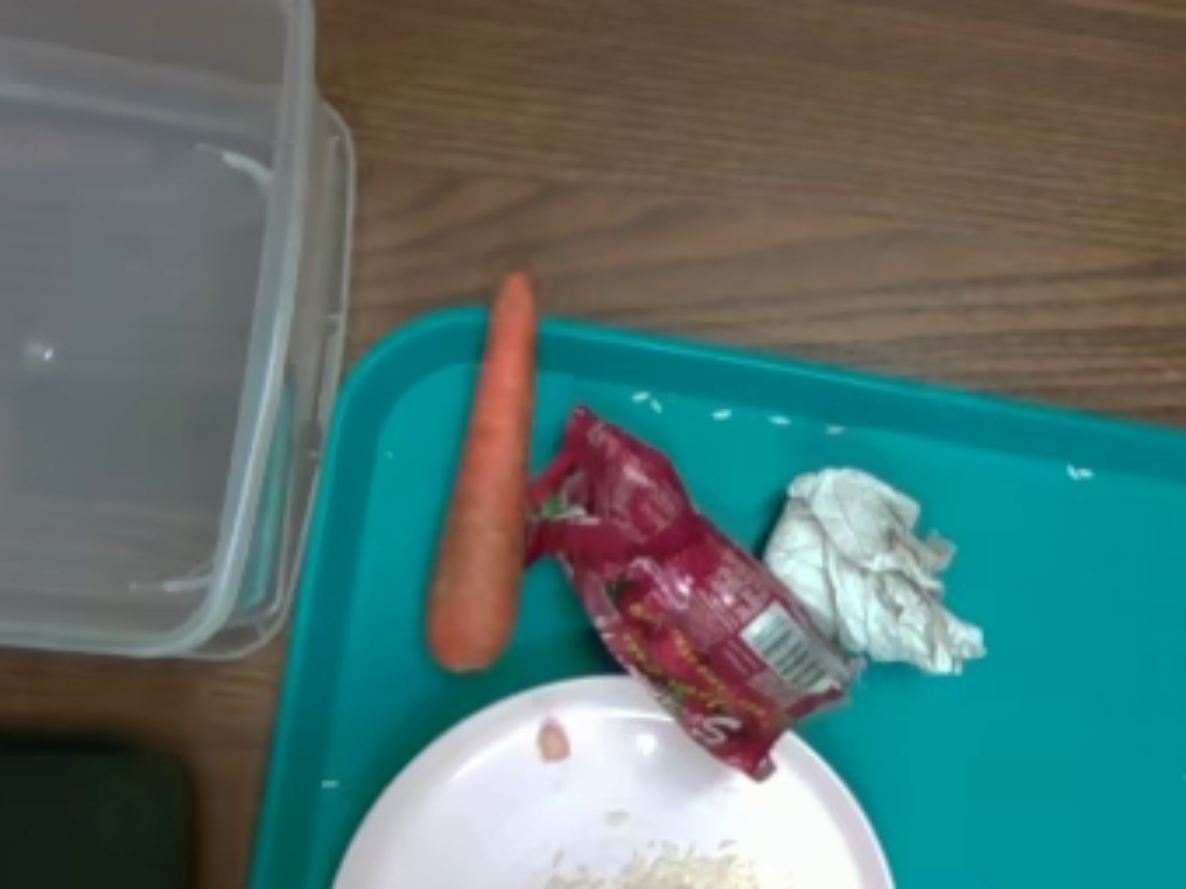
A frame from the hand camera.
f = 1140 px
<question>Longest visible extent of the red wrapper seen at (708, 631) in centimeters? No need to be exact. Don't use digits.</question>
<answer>eleven centimetres</answer>
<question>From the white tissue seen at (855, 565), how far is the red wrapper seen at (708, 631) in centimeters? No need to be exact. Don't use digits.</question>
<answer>five centimetres</answer>
